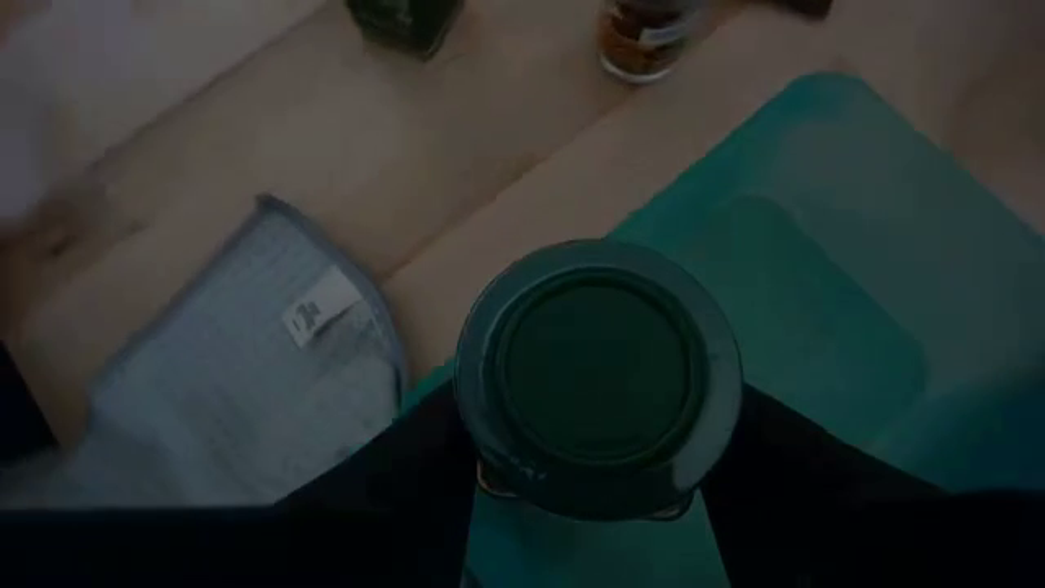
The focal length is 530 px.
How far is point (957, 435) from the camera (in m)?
0.204
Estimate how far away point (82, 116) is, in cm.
25.5
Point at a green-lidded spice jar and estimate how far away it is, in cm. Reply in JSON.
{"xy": [596, 379], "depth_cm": 7.5}
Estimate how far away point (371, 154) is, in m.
0.243
